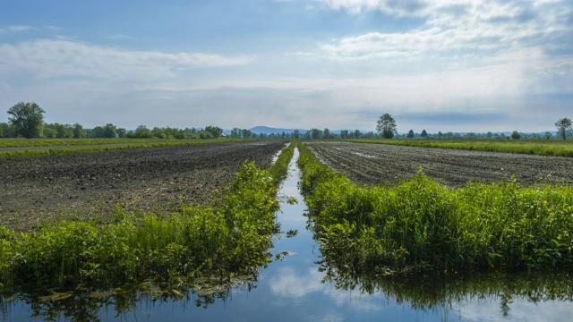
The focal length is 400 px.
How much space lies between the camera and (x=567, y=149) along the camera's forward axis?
38.3m

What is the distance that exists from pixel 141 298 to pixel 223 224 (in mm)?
2225

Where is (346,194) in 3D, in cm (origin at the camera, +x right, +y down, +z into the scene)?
(164, 91, 1080)

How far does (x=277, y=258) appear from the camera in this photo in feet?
27.1

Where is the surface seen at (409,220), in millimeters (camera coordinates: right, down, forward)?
(2563, 1239, 8305)

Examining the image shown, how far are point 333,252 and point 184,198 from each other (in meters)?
7.52

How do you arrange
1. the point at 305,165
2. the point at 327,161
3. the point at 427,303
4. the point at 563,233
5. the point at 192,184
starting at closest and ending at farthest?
the point at 427,303, the point at 563,233, the point at 192,184, the point at 305,165, the point at 327,161

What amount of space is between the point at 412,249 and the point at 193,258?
13.5 ft

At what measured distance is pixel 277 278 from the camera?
7125 mm

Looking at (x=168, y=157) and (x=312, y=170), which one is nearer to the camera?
(x=312, y=170)

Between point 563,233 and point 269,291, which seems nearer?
point 269,291

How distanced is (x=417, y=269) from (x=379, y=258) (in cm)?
71

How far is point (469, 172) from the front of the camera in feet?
76.7

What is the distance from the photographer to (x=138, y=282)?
6578 millimetres

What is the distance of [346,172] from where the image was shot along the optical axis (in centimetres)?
2433

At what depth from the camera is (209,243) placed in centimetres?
752

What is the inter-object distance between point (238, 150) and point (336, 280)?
5158 cm

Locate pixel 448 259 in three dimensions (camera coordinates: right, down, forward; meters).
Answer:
(3.05, 1.86, 7.49)

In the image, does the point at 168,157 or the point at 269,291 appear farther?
the point at 168,157

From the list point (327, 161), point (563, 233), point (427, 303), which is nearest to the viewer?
point (427, 303)

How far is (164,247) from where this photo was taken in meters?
7.34

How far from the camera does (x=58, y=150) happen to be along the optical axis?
46812mm

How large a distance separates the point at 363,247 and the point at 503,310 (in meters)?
2.52
